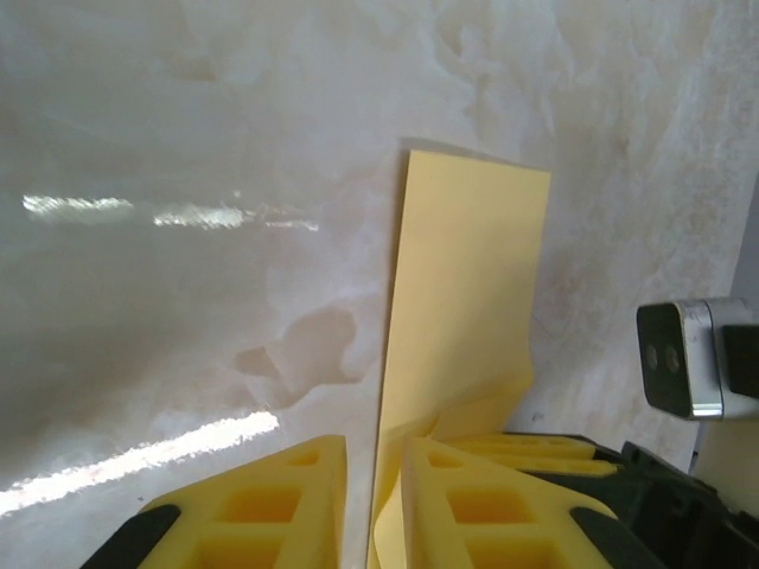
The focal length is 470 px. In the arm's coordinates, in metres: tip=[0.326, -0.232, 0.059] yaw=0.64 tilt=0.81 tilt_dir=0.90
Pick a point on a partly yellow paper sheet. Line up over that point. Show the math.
Partly yellow paper sheet: pixel (457, 364)
Going straight down, the gripper lands at: (258, 386)
Gap right in the picture ≈ 0.086 m
Gap up in the picture ≈ -0.020 m (as if seen from straight overhead; perspective puts the point's pixel above the landing spot)
Picture right, in the arm's axes = (cos(yaw), sin(yaw)) = (cos(0.64), sin(0.64)) = (0.802, 0.597)
Picture up, in the arm's axes = (-sin(yaw), cos(yaw)) = (-0.597, 0.802)
Move = gap right × picture right + gap up × picture up = 0.086 × (0.802, 0.597) + (-0.020) × (-0.597, 0.802) = (0.081, 0.035) m
Goal = tip + move = (0.326, -0.232) + (0.081, 0.035) = (0.407, -0.197) m
Length of the move = √(0.081² + 0.035²) = 0.088 m
Lined up before moving (within 0.02 m)? 0.088 ≥ 0.02, so no
